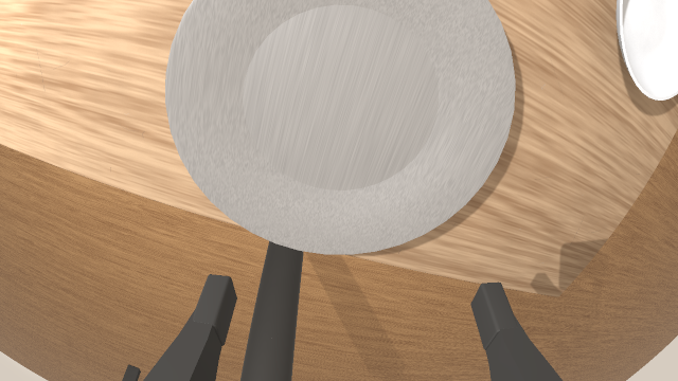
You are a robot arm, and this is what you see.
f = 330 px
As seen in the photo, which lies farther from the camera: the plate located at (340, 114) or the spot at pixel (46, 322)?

spot at pixel (46, 322)

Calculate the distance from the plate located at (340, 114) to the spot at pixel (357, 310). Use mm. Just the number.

1209

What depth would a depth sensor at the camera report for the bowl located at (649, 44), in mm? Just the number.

170

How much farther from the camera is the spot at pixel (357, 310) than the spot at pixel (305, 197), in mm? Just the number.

1047

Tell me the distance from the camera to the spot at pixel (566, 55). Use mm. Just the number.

189

